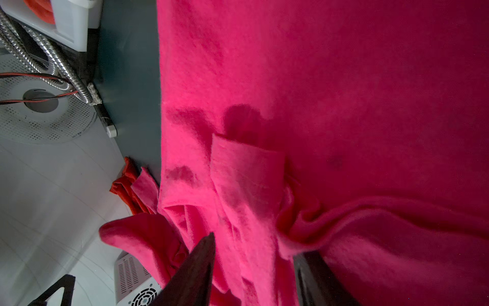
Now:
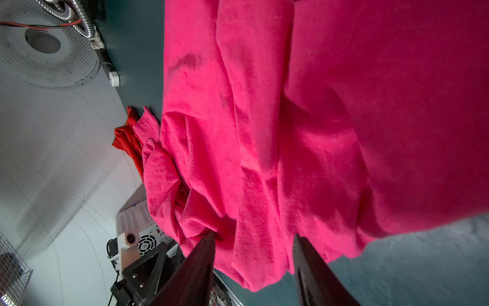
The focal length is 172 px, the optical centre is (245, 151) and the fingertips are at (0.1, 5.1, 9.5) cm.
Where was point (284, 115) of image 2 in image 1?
[281, 268]
